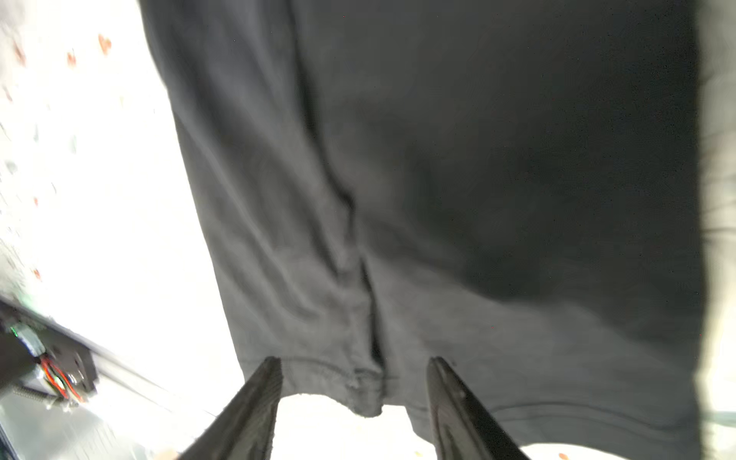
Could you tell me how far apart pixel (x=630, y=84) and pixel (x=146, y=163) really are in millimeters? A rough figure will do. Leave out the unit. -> 261
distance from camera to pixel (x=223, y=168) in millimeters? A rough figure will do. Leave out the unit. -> 147
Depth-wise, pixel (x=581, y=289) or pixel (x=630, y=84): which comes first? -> pixel (x=630, y=84)
